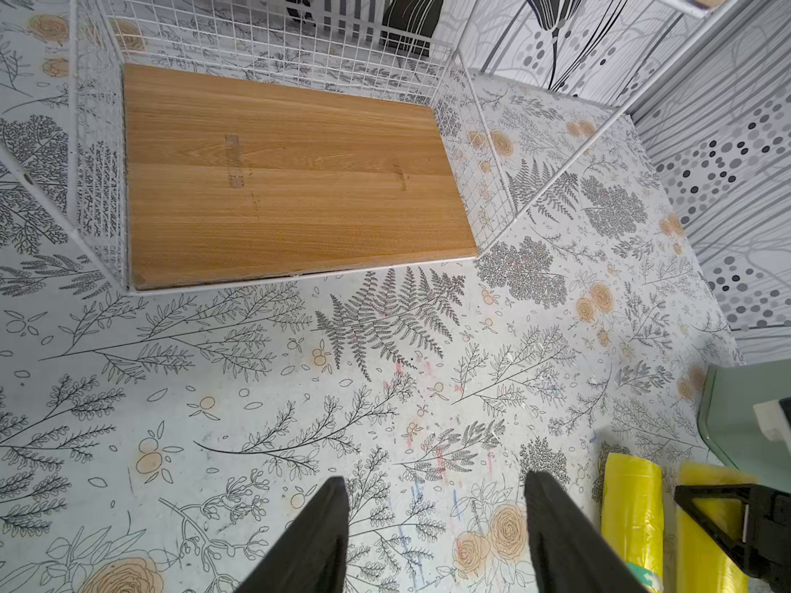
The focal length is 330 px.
Q: Tell me how much farther the gripper must advance to line up with the bottom board at (287, 175). Reply in plain English.
A: The bottom board at (287, 175): 25.3cm.
Q: Looking at the image, does the bottom board at (287, 175) sit to the right of the end effector?
A: no
Q: Point the gripper at the bottom board at (287, 175): going by the camera picture, up or down? Reply in plain English.
A: Direction: up.
